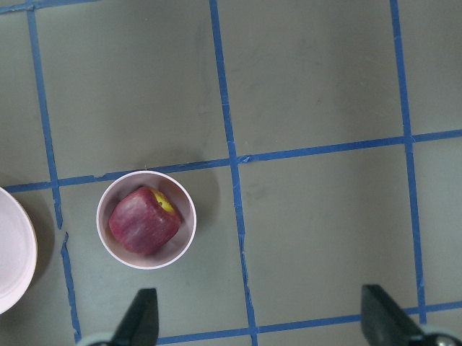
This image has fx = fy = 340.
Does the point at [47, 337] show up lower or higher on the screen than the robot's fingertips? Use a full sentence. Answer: In the image, the point at [47, 337] appears lower than the robot's fingertips.
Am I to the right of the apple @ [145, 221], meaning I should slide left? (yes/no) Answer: Yes
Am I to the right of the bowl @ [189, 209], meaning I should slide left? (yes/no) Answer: Yes
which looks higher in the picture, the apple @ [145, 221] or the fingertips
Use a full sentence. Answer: In the picture, the apple @ [145, 221] appears higher than the fingertips.
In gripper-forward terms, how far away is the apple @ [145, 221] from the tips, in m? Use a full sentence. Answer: In the gripper's forward direction, the gap from the tips to the apple @ [145, 221] measures 0.228 m.
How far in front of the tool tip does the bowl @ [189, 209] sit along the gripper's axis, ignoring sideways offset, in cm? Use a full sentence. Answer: The forward offset of the bowl @ [189, 209] from the gripper's fingertips along the tool axis is 27.3 cm.
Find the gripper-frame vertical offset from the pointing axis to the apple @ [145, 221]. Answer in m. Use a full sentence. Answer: For the arm to point straight at the apple @ [145, 221], its up/down shift in the gripper's frame is 0.022 m down.
